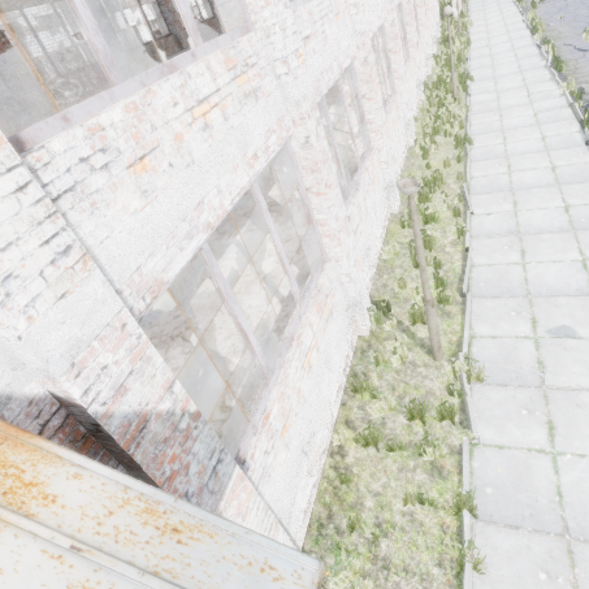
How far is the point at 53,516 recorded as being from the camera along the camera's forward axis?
5.91 feet

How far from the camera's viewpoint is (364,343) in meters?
7.86

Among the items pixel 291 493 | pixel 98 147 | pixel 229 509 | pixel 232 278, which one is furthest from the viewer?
pixel 232 278

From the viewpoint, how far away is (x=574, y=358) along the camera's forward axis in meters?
6.30

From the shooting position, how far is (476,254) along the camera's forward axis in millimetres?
8800

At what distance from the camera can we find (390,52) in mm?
12406

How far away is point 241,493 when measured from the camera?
3.95 metres

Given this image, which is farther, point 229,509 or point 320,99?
point 320,99

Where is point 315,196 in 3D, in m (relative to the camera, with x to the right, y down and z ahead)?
(0.33, -1.51, 6.29)

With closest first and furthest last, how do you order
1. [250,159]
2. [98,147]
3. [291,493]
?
[98,147], [250,159], [291,493]

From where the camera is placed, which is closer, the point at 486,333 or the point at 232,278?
the point at 486,333

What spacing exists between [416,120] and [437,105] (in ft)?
4.15

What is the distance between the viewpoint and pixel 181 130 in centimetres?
355

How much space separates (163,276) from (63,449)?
5.29ft

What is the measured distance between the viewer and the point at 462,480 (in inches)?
218

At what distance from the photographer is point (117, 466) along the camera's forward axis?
116 inches

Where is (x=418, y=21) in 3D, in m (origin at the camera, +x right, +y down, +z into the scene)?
(5.90, -13.05, 18.85)

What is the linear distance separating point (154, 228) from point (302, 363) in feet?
10.2

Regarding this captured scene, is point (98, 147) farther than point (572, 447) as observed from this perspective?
No

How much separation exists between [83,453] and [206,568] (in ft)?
4.36

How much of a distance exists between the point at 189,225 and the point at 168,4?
1947 cm

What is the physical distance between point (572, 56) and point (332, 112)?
10227 millimetres

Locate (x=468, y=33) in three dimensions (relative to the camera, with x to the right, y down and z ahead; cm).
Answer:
(1073, -1611, 2430)
